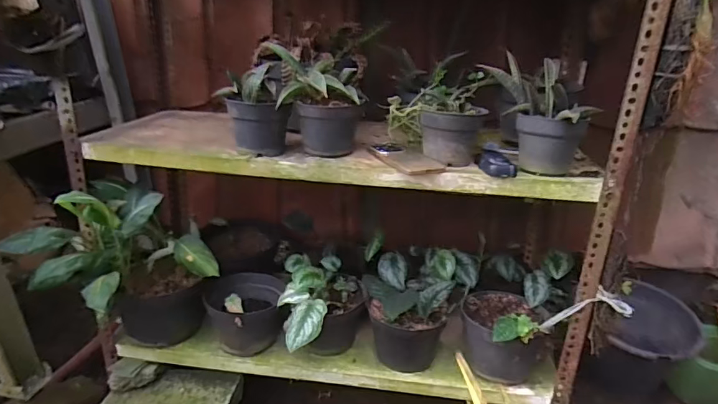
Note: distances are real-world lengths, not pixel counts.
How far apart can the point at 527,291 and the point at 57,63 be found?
1002 mm

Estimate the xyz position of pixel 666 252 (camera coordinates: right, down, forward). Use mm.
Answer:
(847, 138, 1261)

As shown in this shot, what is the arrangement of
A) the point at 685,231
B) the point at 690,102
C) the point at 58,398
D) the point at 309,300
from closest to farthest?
the point at 309,300 → the point at 58,398 → the point at 690,102 → the point at 685,231

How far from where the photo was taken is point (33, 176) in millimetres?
1210

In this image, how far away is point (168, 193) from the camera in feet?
4.059

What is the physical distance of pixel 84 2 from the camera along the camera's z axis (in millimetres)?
1131

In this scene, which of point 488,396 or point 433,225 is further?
point 433,225

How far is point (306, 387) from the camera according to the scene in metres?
1.222

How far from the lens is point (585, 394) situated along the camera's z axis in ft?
3.594

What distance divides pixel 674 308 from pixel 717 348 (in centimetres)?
16.7

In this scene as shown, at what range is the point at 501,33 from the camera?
43.85 inches

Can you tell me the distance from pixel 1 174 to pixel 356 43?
3.158ft

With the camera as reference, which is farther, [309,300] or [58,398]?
[58,398]

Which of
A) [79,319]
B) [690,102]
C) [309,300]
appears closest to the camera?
[309,300]

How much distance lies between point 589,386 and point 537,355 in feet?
0.828

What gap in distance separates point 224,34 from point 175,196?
459mm

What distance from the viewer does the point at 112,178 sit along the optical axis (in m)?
0.912

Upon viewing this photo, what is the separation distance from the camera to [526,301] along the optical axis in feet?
3.254

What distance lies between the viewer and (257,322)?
3.459 ft

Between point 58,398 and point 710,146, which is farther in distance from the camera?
point 710,146

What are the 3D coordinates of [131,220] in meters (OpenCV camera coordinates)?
(-0.393, 0.032, 0.793)

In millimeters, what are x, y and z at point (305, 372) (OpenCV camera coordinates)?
(-109, 351, 942)

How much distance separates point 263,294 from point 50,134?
622 mm
